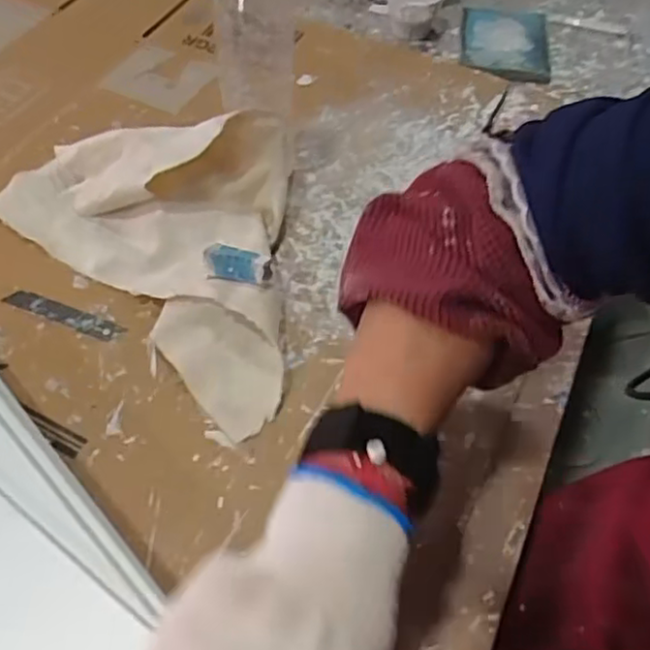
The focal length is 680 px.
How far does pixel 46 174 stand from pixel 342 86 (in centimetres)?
30.6

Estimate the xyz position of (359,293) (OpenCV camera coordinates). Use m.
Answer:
(0.017, -0.016, 0.330)

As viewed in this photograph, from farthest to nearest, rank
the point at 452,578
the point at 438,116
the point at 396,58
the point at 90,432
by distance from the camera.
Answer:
the point at 396,58, the point at 438,116, the point at 90,432, the point at 452,578

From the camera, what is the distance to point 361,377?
0.996ft

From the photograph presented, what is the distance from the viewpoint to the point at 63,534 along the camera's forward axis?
1.096 ft

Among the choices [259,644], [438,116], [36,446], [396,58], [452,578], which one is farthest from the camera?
[396,58]

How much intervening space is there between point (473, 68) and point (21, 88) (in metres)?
0.463

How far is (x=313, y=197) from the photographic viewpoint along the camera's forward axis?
1.974 feet

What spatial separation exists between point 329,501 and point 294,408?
0.216m

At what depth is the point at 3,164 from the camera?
0.610m

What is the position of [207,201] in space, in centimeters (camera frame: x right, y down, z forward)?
(-9.8, -10.4, 56.7)

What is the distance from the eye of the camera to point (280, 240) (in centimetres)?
56.2

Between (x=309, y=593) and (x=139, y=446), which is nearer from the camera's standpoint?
(x=309, y=593)

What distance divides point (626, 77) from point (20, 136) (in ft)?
2.030

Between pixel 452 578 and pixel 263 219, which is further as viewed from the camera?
pixel 263 219

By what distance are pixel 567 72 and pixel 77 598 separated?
0.683 meters

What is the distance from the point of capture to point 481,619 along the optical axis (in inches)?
15.88

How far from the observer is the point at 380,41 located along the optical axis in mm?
764

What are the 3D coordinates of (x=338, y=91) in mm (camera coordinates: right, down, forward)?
(14, -240, 696)

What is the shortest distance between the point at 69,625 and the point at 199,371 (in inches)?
7.59

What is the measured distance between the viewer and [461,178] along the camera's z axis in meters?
0.319

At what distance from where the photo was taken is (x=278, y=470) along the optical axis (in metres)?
0.451

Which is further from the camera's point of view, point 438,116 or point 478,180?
point 438,116
